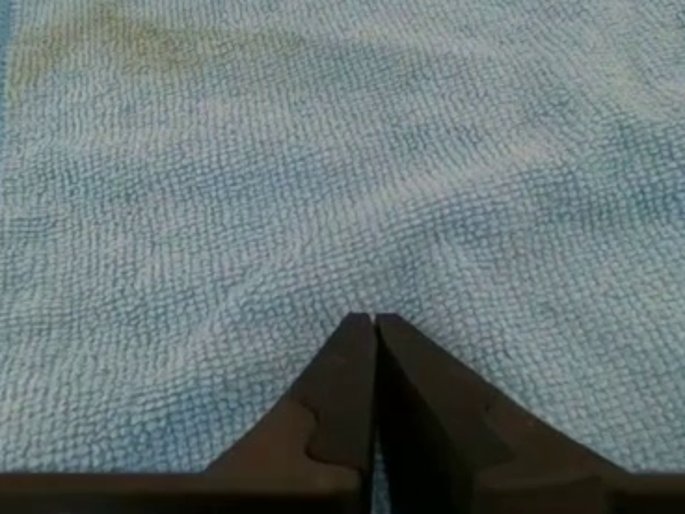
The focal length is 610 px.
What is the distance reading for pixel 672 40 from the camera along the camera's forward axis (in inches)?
5.73

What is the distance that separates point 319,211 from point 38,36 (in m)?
0.087

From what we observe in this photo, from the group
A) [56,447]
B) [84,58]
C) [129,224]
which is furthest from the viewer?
[84,58]

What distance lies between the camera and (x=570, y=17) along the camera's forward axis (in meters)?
0.148

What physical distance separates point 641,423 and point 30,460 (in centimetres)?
10.3

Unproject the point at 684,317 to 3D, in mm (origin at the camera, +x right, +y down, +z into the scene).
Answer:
(64, 11, 115)

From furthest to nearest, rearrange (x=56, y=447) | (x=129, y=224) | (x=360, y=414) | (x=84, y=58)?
(x=84, y=58), (x=129, y=224), (x=56, y=447), (x=360, y=414)

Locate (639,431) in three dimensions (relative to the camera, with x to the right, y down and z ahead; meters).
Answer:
(0.051, 0.030, 0.105)

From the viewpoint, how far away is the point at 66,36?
0.475 feet

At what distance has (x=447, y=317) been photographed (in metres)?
0.113

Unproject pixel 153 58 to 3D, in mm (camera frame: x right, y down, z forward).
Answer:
(-45, -47, 141)

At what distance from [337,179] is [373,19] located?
0.049 meters

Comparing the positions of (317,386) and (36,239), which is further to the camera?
(36,239)

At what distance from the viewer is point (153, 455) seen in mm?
100

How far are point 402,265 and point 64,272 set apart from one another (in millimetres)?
66

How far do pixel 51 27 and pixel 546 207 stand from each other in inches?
4.94

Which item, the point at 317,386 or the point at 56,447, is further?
the point at 56,447

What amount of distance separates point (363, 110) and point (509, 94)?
3.3 centimetres

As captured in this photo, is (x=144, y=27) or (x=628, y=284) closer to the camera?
(x=628, y=284)

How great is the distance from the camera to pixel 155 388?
0.105m

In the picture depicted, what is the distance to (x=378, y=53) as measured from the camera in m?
0.142

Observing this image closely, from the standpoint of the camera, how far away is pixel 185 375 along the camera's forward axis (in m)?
0.107

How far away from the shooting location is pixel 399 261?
0.386 feet
